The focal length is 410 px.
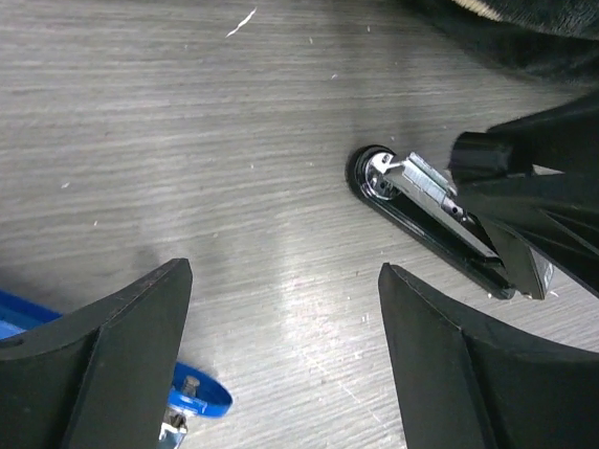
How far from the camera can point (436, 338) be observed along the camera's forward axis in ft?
0.307

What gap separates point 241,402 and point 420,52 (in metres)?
0.245

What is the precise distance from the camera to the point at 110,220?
0.196 metres

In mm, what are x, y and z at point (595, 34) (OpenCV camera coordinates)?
(146, -94, 204)

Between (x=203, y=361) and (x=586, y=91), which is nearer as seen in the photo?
(x=203, y=361)

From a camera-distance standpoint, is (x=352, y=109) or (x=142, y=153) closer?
(x=142, y=153)

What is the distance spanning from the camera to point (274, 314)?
228 mm

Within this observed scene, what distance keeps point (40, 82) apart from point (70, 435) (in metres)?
0.176

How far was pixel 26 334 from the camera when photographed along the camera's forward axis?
3.11 inches

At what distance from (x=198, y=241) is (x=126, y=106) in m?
0.076

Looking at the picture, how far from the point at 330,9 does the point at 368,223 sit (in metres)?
0.132

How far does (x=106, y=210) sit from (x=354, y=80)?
0.533 feet

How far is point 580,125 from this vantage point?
0.540ft

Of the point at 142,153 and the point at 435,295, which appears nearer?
the point at 435,295

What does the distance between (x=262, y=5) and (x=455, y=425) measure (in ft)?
0.747

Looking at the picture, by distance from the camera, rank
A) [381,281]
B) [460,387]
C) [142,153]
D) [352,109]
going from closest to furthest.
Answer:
[460,387]
[381,281]
[142,153]
[352,109]

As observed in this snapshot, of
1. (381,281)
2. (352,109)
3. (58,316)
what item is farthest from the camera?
(352,109)

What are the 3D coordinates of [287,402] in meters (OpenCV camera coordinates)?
(-0.007, 0.099, 0.229)

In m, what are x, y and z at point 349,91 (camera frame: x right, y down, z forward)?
(0.030, -0.082, 0.252)

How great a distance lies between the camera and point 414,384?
0.109 meters

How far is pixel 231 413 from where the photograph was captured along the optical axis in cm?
21.6

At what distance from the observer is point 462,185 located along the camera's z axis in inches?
7.35

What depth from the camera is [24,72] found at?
0.601ft
